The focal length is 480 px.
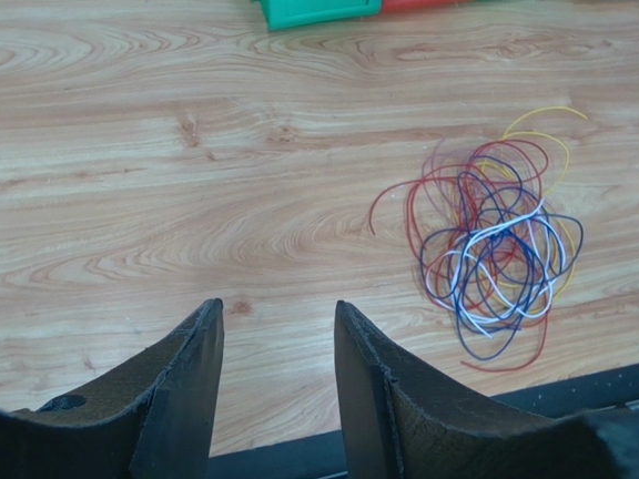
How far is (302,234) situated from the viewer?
1.454 ft

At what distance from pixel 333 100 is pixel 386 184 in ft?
0.332

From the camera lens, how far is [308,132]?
47.3 cm

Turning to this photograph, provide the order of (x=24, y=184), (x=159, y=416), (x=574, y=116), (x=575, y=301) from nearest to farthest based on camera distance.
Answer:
(x=159, y=416), (x=24, y=184), (x=575, y=301), (x=574, y=116)

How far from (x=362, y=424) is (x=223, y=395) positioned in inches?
12.57

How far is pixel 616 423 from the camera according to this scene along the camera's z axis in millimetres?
33

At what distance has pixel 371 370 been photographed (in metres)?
0.090

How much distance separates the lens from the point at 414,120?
20.04 inches

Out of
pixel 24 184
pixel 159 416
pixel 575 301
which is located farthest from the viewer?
pixel 575 301

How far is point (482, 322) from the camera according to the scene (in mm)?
468

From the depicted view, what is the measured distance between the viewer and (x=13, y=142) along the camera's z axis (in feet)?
1.292

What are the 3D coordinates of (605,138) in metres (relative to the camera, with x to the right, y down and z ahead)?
(0.324, -0.115, 0.572)

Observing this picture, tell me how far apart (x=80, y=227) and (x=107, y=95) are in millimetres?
128

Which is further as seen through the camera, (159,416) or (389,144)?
(389,144)

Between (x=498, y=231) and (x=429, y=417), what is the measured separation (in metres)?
0.458

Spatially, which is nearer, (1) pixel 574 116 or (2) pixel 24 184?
(2) pixel 24 184

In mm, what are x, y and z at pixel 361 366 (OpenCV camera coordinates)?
(8, 26, 97)

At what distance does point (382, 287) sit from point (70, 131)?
1.034 ft

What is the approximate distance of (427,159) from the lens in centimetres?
50.1

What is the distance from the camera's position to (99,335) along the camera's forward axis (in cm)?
37.3

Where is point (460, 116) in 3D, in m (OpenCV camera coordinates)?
(0.149, -0.130, 0.526)

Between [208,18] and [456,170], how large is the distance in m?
0.295

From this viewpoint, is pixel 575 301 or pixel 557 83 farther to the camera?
pixel 557 83
